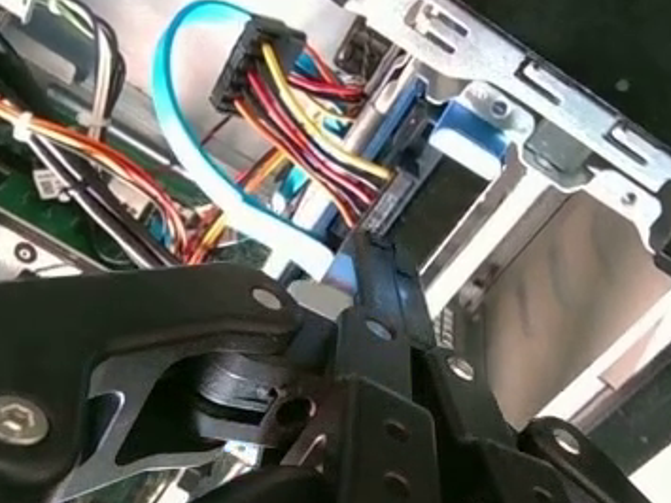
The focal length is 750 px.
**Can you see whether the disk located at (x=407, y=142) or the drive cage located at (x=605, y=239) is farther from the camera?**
drive cage

